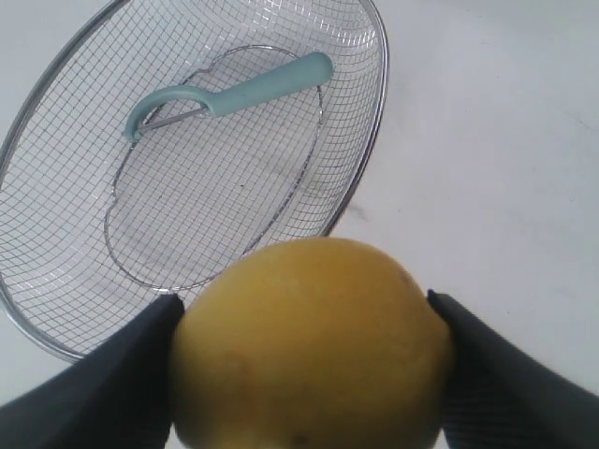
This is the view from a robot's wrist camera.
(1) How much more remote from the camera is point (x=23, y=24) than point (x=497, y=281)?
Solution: Roughly 90mm
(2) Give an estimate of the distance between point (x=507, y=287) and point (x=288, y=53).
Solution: Roughly 238mm
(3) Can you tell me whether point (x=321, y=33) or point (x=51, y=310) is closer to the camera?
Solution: Point (x=51, y=310)
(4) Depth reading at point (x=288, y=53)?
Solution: Roughly 369mm
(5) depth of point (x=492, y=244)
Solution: Roughly 324mm
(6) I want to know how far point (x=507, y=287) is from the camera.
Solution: Roughly 315mm
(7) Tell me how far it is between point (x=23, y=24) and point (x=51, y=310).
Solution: Roughly 270mm
